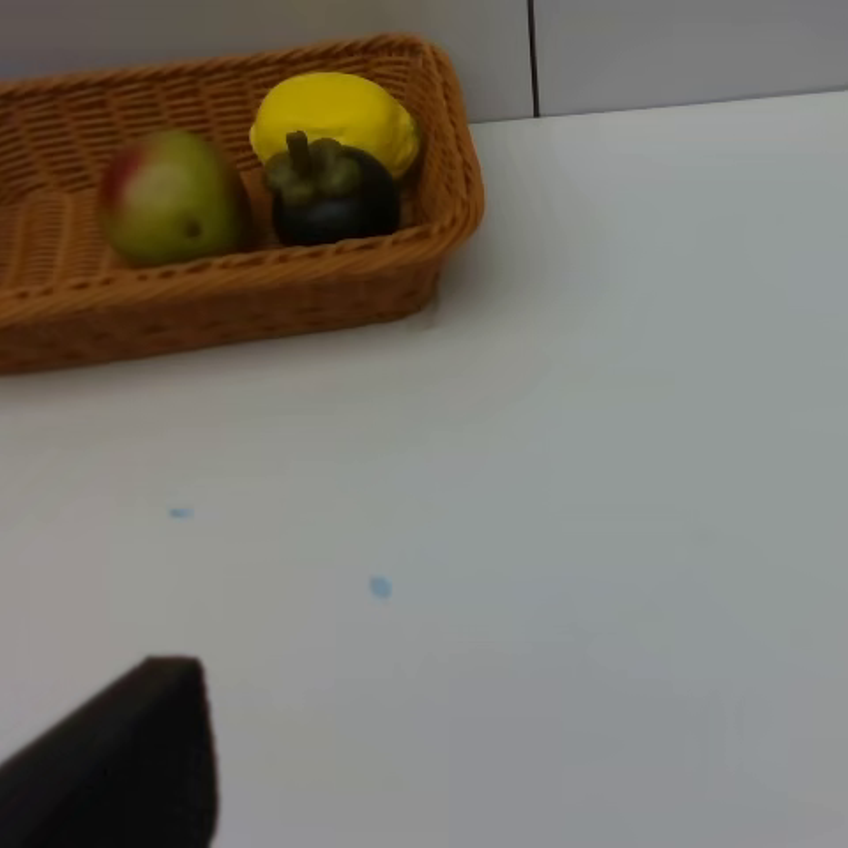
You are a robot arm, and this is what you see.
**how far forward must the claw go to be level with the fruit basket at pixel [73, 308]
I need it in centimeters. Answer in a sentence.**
Along where the gripper points, the separation between its tips and the fruit basket at pixel [73, 308] is 36.4 centimeters.

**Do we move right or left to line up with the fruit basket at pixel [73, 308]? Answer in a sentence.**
From the hand's current position, the fruit basket at pixel [73, 308] is to the left.

